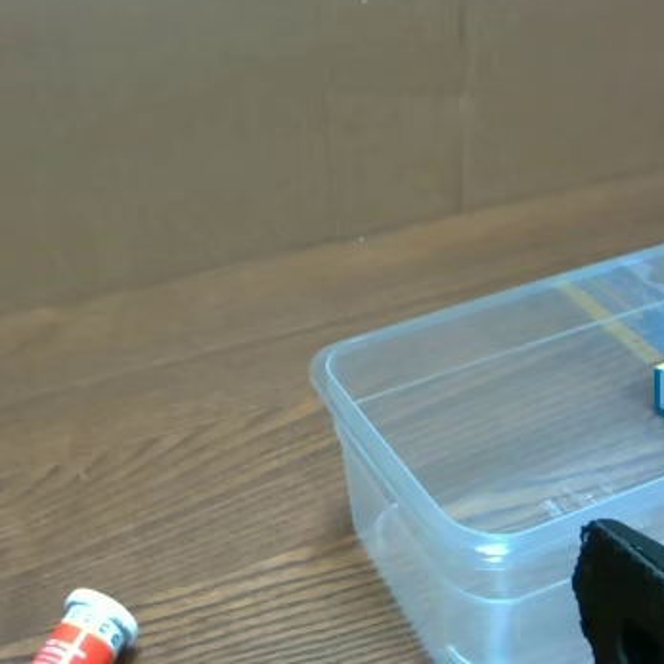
Work out how far the gripper fingertips are from the container @ (508, 441). Answer: 11.3 in
